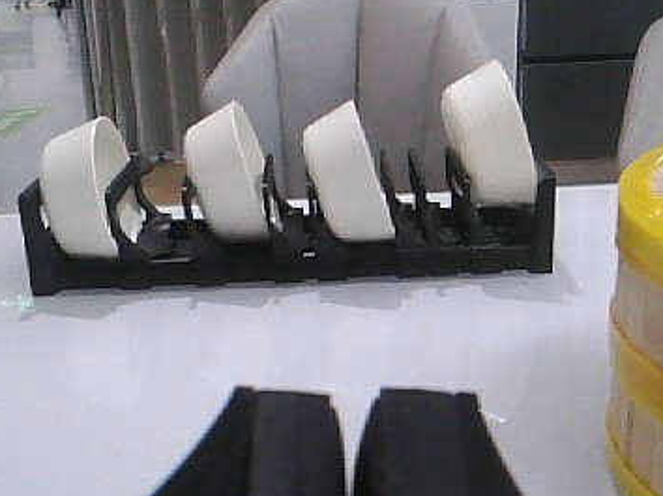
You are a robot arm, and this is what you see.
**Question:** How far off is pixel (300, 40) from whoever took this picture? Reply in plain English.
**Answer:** Looks like 154.5 centimeters.

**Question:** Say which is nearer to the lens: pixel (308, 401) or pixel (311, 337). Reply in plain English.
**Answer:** It looks like pixel (308, 401) is nearer.

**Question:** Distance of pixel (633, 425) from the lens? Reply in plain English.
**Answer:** It's roughly 42.2 centimeters from the lens.

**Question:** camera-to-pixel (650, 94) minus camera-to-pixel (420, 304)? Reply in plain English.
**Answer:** About 36.9 centimeters further away.

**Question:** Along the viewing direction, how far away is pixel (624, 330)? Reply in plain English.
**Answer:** Depth: 42.8 centimeters.

